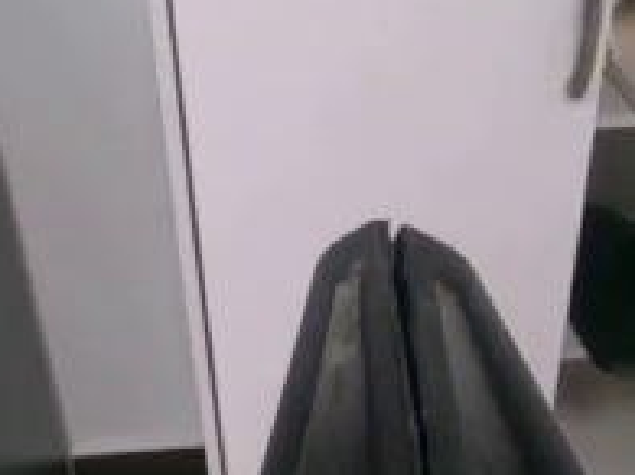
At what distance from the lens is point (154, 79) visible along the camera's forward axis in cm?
79.7

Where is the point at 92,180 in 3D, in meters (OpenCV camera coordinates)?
(-0.178, -0.044, 0.843)

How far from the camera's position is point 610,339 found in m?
0.717

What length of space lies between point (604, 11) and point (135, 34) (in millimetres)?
371

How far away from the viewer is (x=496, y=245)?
609mm

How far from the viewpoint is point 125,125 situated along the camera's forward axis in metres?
0.821

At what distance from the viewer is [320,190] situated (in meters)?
0.581

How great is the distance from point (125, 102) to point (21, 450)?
0.280 meters

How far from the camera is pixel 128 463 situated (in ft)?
3.294

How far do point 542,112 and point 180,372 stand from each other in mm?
492

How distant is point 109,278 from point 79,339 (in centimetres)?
7.3

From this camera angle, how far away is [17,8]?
0.766m

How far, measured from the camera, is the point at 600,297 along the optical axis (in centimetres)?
75.3

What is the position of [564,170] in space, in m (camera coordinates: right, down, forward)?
(0.135, -0.036, 0.585)

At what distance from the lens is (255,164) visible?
1.871 feet

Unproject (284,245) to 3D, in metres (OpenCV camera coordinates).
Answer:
(-0.019, 0.005, 0.600)

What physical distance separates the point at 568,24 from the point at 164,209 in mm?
414
